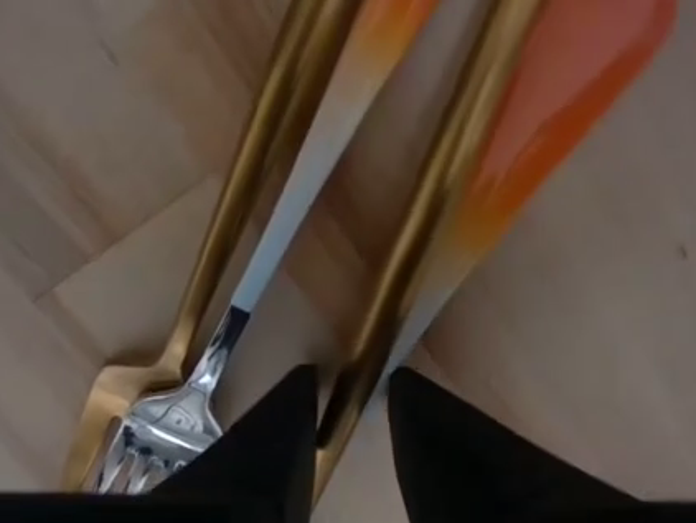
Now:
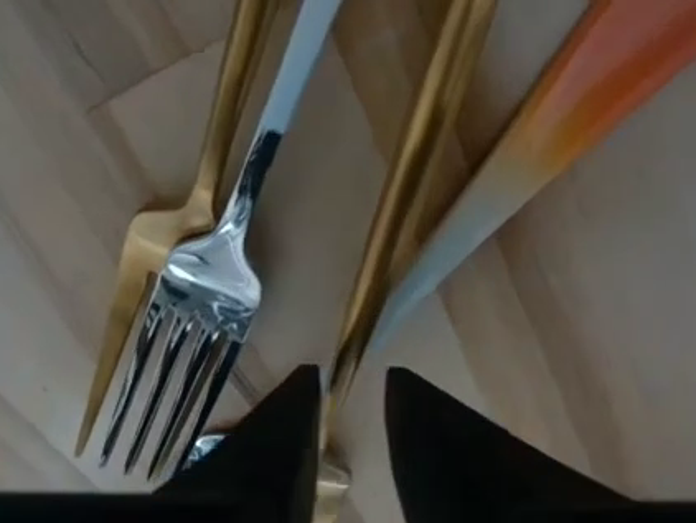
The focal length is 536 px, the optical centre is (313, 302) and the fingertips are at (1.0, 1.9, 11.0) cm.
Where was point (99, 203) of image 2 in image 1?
[59, 372]
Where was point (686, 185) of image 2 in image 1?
[592, 283]
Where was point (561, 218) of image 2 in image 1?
[486, 328]
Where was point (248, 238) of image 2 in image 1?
[215, 390]
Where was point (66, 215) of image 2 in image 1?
[29, 385]
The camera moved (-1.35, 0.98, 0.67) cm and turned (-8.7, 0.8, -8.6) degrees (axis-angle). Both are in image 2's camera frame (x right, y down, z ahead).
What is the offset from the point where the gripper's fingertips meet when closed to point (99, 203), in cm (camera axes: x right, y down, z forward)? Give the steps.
In image 1: (59, 372)
Lens distortion: small
With the camera's turn undone = (59, 372) rotated by (8.7, -0.8, 8.6) degrees = (49, 251)
Disparity in x = 49 - 99 = -50 px
Pixels from centre = 49 - 313 = -264 px
Depth = (focal length * move right - pixels from centre * move ahead) / disparity = (536 * (-1.35) - (-264) * 0.67) / (-50) = (-723.6 - (-176.88)) / (-50) = -546.72 / (-50) = 10.9 cm
Right of the camera = (x - centre x) * depth / focal length = (99 - 313) * 10.9 / 536 = -4.4 cm
Down from the camera = (y - centre y) * depth / focal length = (203 - 302) * 10.9 / 536 = -2.0 cm
Offset = (right, down, depth) - fingertips = (-4.4, -2.0, 10.9) - (1.0, 1.9, 11.0) = (-5.4, -3.9, -0.1) cm
Between the fingers? no
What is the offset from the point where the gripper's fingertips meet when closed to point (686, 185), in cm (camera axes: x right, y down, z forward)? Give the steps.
In image 1: (592, 283)
Lens distortion: small
With the camera's turn undone = (592, 283) rotated by (8.7, -0.8, 8.6) degrees = (591, 243)
Disparity in x = 591 - 686 = -95 px
Pixels from centre = 591 - 313 = 278 px
Depth = (focal length * move right - pixels from centre * move ahead) / disparity = (536 * (-1.35) - 278 * 0.67) / (-95) = (-723.6 - 186.26) / (-95) = -909.86 / (-95) = 9.6 cm
Right of the camera = (x - centre x) * depth / focal length = (686 - 313) * 9.6 / 536 = 6.7 cm
Down from the camera = (y - centre y) * depth / focal length = (185 - 302) * 9.6 / 536 = -2.1 cm
Offset = (right, down, depth) - fingertips = (6.7, -2.1, 9.6) - (1.0, 1.9, 11.0) = (5.7, -4.0, -1.4) cm
Between the fingers? no
